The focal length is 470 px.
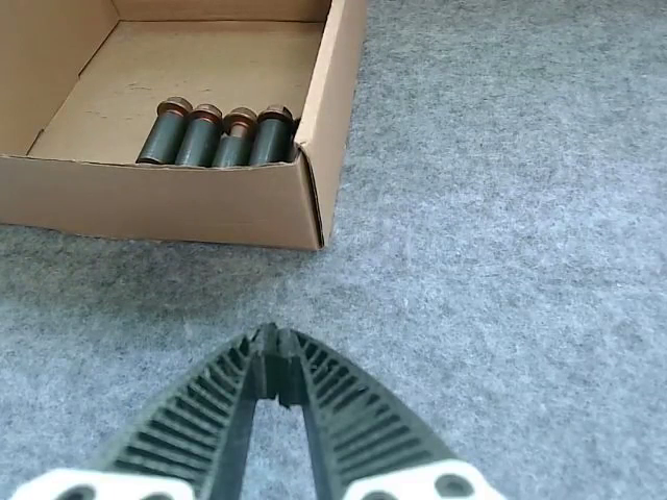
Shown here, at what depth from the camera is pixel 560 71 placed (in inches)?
10.15

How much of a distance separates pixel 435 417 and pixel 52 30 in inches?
11.73

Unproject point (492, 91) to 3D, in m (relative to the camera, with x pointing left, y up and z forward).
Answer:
(-0.089, 0.082, 0.254)

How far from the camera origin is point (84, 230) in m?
0.226

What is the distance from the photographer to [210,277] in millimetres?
210

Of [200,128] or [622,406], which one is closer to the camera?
[622,406]

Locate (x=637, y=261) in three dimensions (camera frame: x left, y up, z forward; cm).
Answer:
(-12.6, -0.7, 19.2)

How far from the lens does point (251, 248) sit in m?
0.215

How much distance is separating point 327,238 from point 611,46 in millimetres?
201

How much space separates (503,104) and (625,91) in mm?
63

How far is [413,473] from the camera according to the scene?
78mm

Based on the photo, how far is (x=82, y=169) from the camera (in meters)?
0.174

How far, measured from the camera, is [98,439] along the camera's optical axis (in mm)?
179

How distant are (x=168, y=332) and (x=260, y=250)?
52 millimetres

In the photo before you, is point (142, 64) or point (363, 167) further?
point (142, 64)

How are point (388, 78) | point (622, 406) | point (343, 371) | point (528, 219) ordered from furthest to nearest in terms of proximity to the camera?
1. point (388, 78)
2. point (528, 219)
3. point (622, 406)
4. point (343, 371)

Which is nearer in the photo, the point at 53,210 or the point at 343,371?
the point at 343,371

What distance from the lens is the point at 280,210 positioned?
0.611 ft

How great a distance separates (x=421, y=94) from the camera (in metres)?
0.259

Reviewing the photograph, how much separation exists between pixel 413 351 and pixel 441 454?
0.098 meters

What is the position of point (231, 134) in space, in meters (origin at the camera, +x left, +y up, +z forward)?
(0.044, 0.052, 0.224)

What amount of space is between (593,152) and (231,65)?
210 millimetres

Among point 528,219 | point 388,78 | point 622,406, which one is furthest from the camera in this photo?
point 388,78
